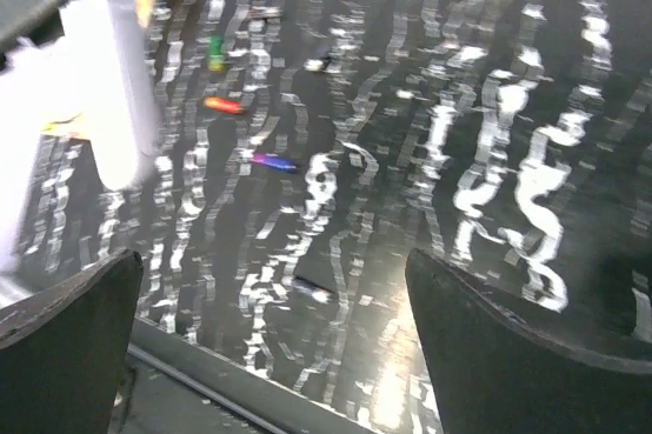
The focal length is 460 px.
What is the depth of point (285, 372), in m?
0.389
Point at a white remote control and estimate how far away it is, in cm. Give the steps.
Location: (101, 26)
Edge pixels: (73, 54), (143, 39)
Size in the image = sqrt((143 - 73)^2 + (54 - 39)^2) = 72 px
Real size ≈ 3.1 cm
Distance = focal length * real size / size in the image = 460 * 3.1 / 72 = 19.8 cm
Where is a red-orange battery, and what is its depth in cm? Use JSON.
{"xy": [230, 106], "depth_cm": 47.6}
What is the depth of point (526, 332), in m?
0.081
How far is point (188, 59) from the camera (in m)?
0.543
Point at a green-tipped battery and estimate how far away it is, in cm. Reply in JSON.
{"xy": [217, 61], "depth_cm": 49.8}
